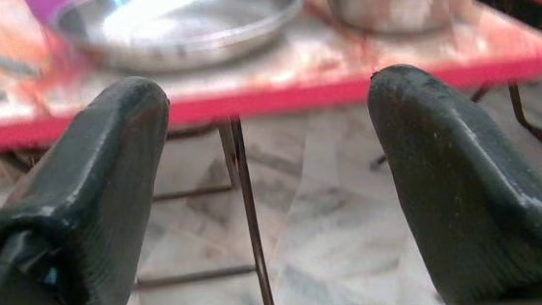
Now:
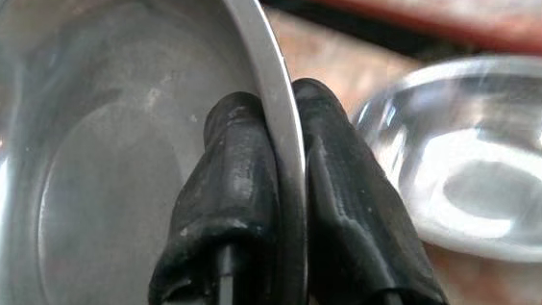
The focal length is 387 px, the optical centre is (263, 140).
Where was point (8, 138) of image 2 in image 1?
out of view
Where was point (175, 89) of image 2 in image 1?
out of view
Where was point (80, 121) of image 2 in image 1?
out of view
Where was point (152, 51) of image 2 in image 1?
out of view
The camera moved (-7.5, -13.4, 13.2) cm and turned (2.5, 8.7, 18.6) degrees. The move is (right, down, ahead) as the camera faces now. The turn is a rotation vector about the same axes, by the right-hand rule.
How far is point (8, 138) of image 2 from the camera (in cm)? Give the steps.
In image 1: out of view, so can't triangulate
Estimated depth: about 17.3 cm
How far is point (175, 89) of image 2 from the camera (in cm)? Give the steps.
In image 1: out of view, so can't triangulate
Estimated depth: about 12.6 cm
